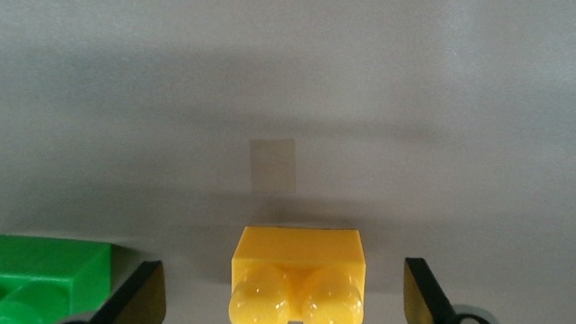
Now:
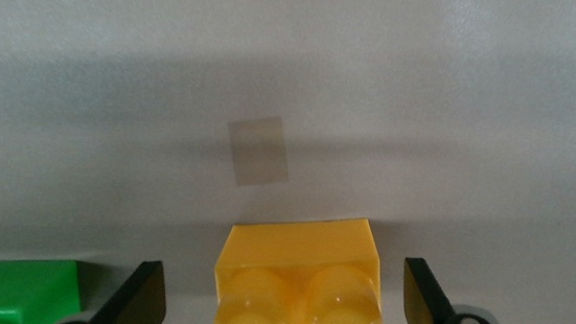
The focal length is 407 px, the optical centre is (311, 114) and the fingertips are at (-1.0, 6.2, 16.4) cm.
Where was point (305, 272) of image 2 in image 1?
[304, 270]
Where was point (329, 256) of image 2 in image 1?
[325, 258]
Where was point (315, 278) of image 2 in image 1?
[311, 275]
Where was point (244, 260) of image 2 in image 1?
[255, 255]
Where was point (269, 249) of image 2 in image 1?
[275, 248]
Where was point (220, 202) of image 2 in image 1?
[237, 204]
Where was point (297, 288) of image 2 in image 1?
[297, 282]
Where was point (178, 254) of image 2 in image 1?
[198, 245]
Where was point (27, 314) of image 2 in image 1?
[76, 283]
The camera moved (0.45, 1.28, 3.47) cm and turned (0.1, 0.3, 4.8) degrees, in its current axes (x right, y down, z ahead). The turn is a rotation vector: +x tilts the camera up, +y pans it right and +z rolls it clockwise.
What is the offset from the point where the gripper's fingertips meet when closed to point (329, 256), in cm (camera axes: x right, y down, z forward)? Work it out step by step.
In image 1: (325, 258)
Lens distortion: small
With the camera's turn undone = (325, 258) rotated by (-0.1, -0.3, -4.8) degrees = (335, 257)
Parallax in x = 335 - 329 = 6 px, too small to triangulate
Depth by eye ~ 16.1 cm
Right of the camera = (x - centre x) * depth / focal length = (329 - 311) * 16.1 / 407 = 0.7 cm
Down from the camera = (y - centre y) * depth / focal length = (256 - 114) * 16.1 / 407 = 5.6 cm
From the fingertips = (right, down, depth) - fingertips = (0.7, 5.6, 16.1) - (-1.0, 6.2, 16.4) = (1.7, -0.6, -0.3) cm
Would closing now pinch that exact spot? yes
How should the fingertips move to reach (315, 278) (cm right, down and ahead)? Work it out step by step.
In image 1: (311, 275)
Lens distortion: small
With the camera's turn undone = (311, 275) rotated by (-0.1, -0.3, -4.8) degrees = (322, 275)
Parallax in x = 322 - 315 = 7 px, too small to triangulate
Depth by eye ~ 15.5 cm
Right of the camera = (x - centre x) * depth / focal length = (315 - 311) * 15.5 / 407 = 0.2 cm
Down from the camera = (y - centre y) * depth / focal length = (278 - 114) * 15.5 / 407 = 6.2 cm
From the fingertips = (right, down, depth) - fingertips = (0.2, 6.2, 15.5) - (-1.0, 6.2, 16.4) = (1.2, 0.0, -0.9) cm
Would closing now pinch that exact spot? yes
